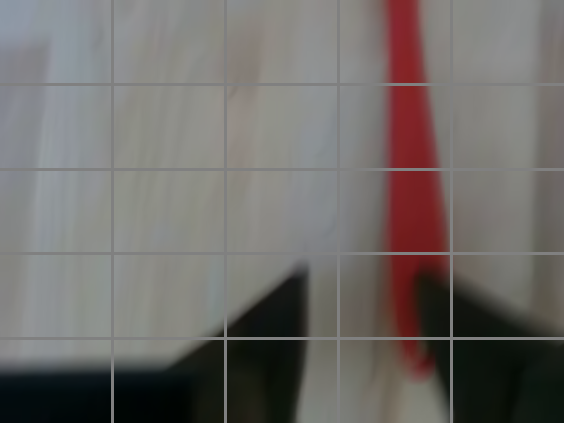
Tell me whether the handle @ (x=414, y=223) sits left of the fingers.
no
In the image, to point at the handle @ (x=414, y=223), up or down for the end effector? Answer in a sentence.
To point straight at the handle @ (x=414, y=223), the robot's hand shifts in its camera picture up.
